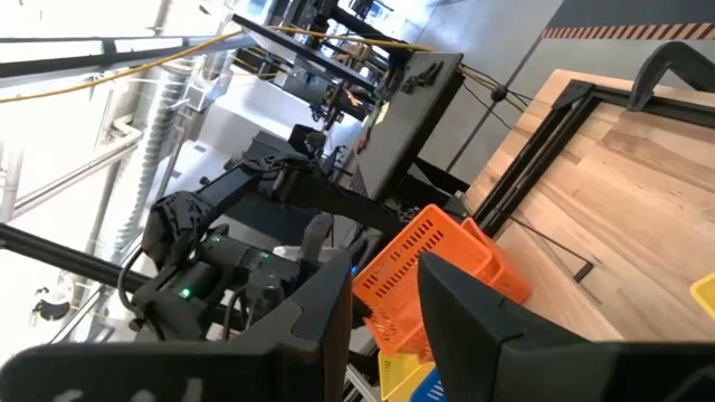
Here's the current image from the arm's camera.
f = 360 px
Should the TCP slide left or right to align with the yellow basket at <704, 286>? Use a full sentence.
Aligning the TCP with the yellow basket at <704, 286> requires a shift to the right.
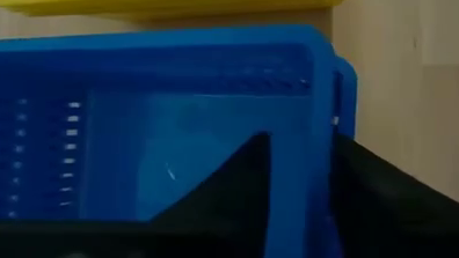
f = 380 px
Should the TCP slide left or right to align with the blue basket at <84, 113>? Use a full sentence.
Aligning the TCP with the blue basket requires a shift to the left.
